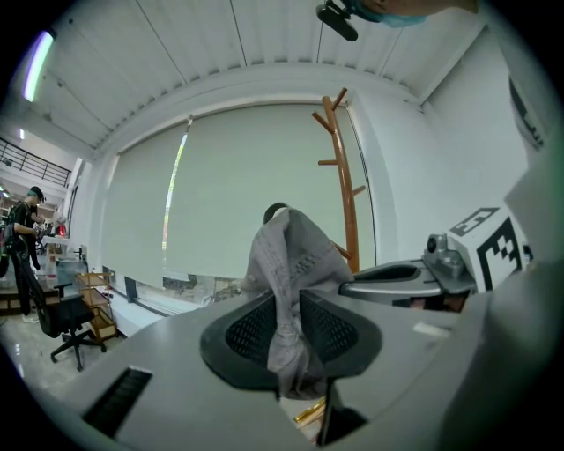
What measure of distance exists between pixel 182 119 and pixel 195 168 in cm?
82.7

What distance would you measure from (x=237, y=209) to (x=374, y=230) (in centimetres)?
105.2

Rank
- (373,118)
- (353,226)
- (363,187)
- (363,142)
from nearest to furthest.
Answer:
(353,226), (363,187), (373,118), (363,142)

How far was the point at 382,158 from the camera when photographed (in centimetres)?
77.5

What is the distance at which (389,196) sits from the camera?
0.75 m

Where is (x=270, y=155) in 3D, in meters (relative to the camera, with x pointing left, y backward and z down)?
(0.103, -0.998, -0.557)

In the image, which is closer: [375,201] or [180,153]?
[375,201]

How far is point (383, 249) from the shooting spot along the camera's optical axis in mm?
825

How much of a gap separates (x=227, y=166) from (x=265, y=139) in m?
0.40

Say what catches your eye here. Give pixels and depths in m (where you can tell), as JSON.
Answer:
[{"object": "stand", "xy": [341, 175], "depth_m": 0.351}, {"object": "cloth", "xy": [286, 264]}]

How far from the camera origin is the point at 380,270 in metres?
0.14

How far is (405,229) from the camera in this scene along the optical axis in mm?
622

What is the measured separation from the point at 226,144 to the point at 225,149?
0.167ft

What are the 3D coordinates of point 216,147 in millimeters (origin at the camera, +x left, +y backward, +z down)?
(617, -1043, -705)

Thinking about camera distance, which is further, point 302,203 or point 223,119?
point 223,119

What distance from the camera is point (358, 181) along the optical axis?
37.27 inches

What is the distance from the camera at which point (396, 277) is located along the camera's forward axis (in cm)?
13.1

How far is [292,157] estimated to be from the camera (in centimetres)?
98.8
